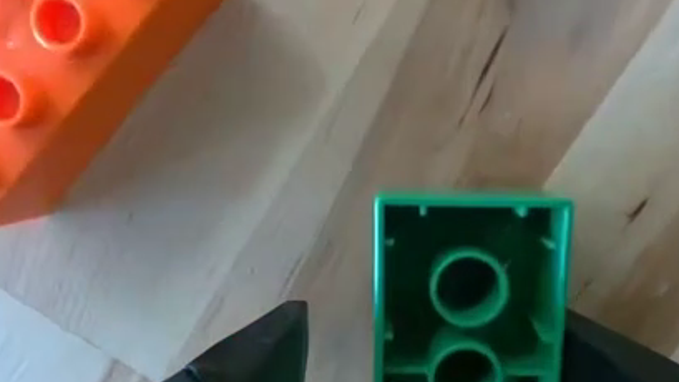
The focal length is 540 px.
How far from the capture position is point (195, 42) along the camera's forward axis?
0.110m

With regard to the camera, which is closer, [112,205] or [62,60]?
[62,60]

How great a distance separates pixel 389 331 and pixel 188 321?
49 mm

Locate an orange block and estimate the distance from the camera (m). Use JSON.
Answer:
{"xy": [14, 65], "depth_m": 0.093}

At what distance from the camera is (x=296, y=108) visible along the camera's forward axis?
0.357ft

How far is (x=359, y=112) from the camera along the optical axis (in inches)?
4.24

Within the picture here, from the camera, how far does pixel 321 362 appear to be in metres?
0.113

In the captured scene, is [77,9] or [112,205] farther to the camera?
[112,205]

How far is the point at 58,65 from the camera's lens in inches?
3.64

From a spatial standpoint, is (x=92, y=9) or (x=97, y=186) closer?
(x=92, y=9)

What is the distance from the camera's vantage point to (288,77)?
10.8 centimetres

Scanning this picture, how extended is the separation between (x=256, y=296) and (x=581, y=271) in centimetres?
6.8

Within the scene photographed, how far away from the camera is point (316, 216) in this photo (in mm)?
110

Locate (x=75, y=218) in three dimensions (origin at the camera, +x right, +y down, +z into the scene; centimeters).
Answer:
(-5.5, 0.6, 11.6)

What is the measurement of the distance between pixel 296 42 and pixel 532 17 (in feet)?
0.149

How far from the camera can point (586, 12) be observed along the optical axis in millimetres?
101

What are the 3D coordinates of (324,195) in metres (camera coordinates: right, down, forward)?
(-0.003, 0.001, 0.110)

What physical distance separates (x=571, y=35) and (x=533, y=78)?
0.42 inches
